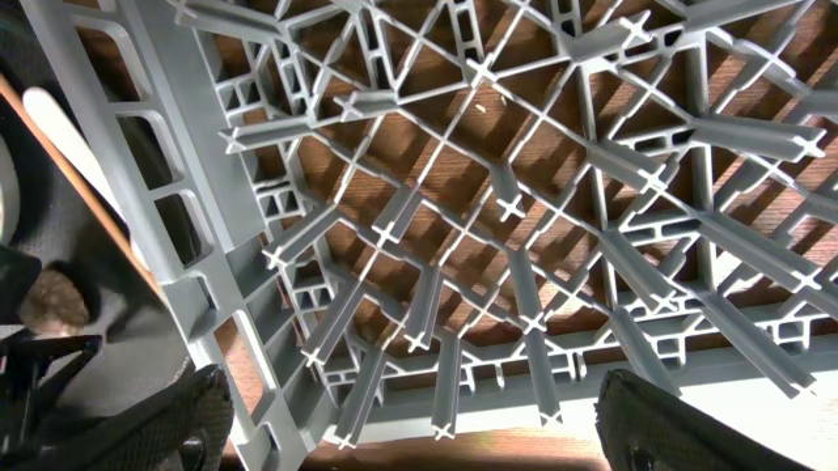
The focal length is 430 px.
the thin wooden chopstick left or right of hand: left
